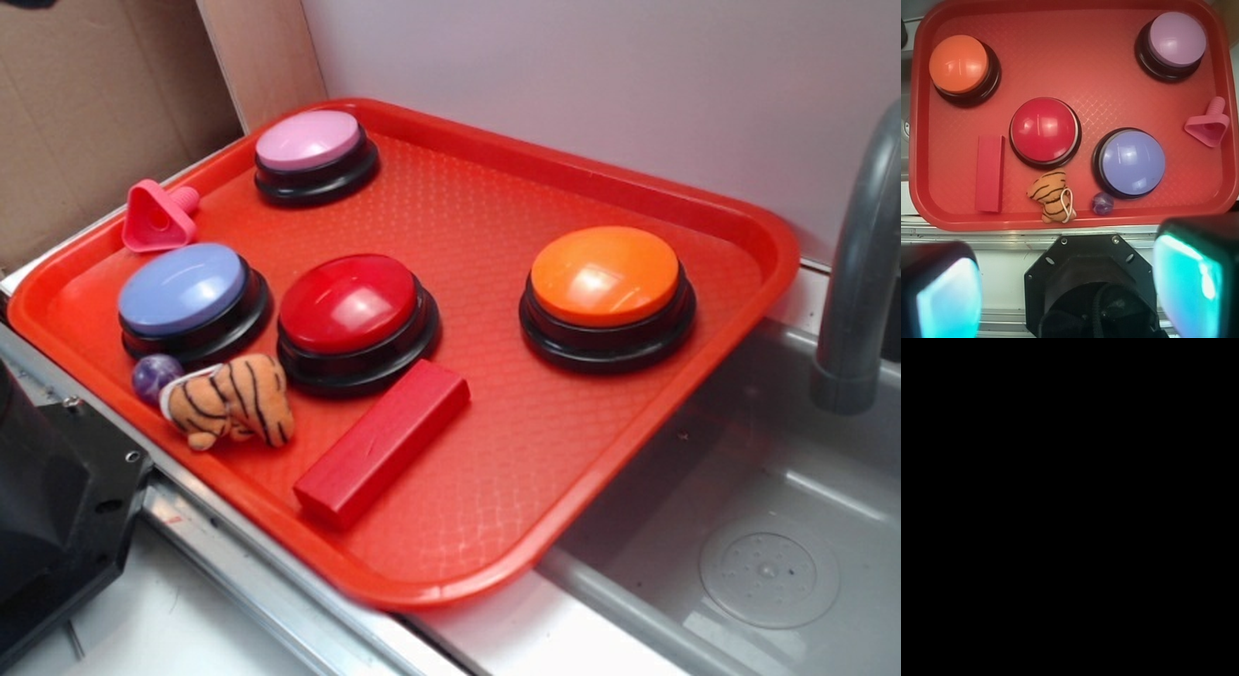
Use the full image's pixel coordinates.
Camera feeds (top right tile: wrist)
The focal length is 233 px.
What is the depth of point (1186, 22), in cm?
26.5
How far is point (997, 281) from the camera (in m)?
0.28
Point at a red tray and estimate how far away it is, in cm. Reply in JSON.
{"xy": [1081, 63], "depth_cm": 29.2}
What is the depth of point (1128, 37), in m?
0.30
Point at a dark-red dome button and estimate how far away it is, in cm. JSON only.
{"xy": [1044, 132], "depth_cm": 25.3}
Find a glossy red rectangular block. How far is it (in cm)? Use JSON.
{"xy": [989, 173], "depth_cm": 27.0}
